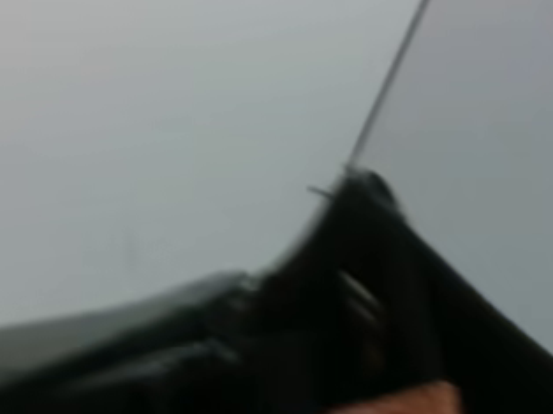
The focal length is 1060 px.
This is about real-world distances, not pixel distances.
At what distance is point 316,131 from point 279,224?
0.299 feet

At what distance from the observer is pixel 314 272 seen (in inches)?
6.57

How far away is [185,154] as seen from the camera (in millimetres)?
869

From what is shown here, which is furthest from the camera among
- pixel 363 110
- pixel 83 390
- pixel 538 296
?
pixel 363 110

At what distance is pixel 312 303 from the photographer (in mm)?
169

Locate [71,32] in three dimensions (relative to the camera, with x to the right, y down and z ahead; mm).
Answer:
(-153, -130, 816)

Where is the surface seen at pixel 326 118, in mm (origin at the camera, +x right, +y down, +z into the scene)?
(45, -78, 949)

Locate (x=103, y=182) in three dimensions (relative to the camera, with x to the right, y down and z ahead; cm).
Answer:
(-13.3, -1.9, 82.6)

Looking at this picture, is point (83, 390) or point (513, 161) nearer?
point (83, 390)

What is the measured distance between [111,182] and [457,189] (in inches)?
10.91

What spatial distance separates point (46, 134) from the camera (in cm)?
80.1

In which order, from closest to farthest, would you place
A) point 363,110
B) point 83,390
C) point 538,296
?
point 83,390 → point 538,296 → point 363,110

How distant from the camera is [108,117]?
0.83 meters

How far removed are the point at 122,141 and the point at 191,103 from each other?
0.232ft

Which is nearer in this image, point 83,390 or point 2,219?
point 83,390

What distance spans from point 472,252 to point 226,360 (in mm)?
670

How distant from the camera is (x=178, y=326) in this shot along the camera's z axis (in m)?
0.20

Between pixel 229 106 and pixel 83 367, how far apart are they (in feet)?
2.33

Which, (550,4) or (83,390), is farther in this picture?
(550,4)

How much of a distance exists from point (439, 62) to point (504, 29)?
0.06m

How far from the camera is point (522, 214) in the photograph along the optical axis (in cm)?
81.4

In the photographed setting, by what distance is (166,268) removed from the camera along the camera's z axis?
857 mm

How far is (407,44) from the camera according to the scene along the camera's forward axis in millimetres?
993
